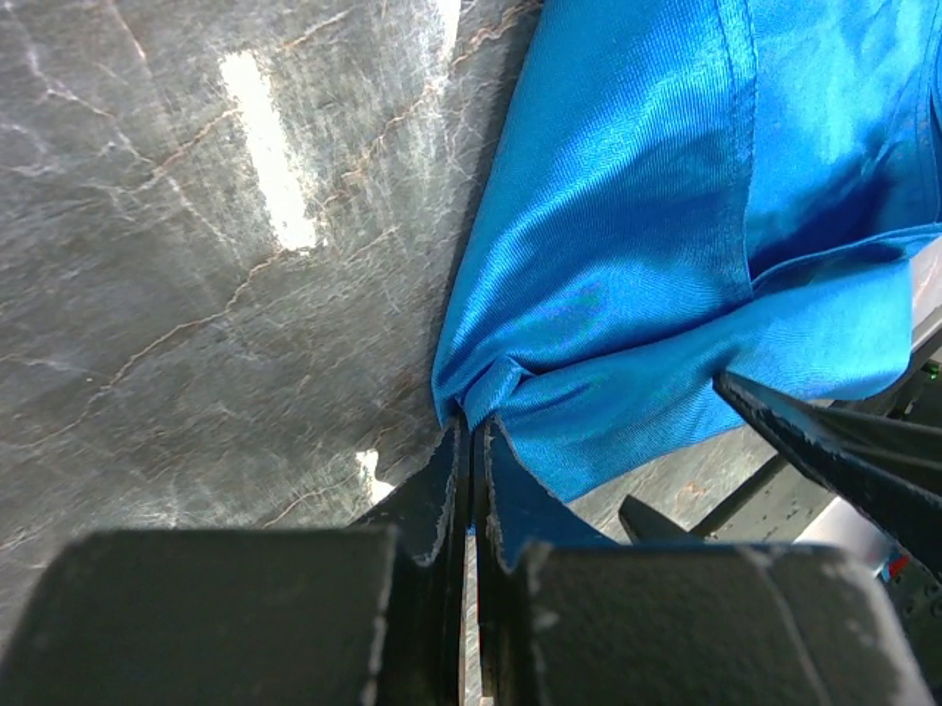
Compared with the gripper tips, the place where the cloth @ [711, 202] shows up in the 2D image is higher.
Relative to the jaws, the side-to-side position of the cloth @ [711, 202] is 2.8 inches right.
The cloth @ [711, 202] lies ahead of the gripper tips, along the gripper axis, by 2.5 inches.
